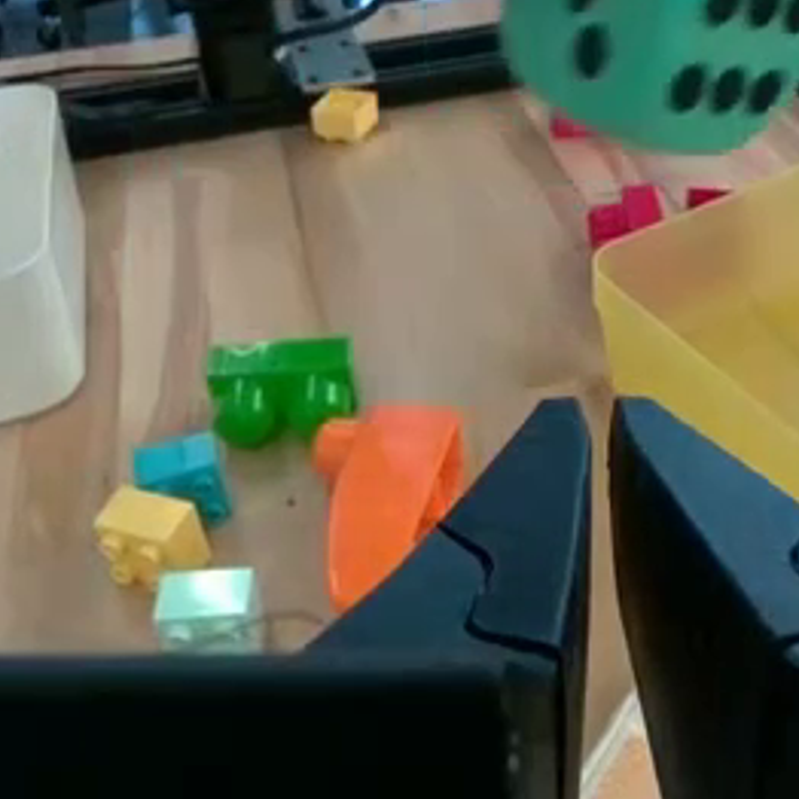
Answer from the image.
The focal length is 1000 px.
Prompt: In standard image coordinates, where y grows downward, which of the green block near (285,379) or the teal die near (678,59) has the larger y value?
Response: the green block

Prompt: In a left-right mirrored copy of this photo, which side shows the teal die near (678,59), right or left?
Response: left

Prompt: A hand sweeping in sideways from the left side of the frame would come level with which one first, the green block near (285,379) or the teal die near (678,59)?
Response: the green block

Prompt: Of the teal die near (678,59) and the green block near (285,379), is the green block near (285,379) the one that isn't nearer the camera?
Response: yes

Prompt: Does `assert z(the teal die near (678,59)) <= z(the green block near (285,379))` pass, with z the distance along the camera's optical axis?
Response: yes

